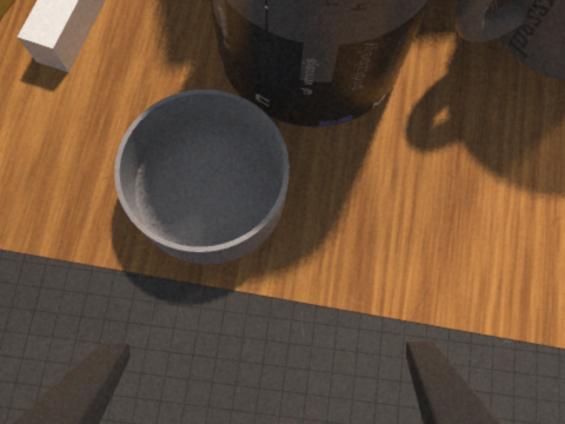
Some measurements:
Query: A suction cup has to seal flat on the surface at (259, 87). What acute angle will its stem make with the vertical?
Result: roughly 90°
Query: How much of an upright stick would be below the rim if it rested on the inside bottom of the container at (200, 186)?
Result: roughly 2.0 centimeters
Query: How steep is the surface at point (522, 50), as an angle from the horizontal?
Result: roughly 83°
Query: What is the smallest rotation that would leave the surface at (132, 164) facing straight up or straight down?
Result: roughly 88°
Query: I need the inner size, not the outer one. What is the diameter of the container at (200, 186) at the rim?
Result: roughly 5.4 centimeters
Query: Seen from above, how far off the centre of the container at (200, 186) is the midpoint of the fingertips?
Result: roughly 6.4 centimeters
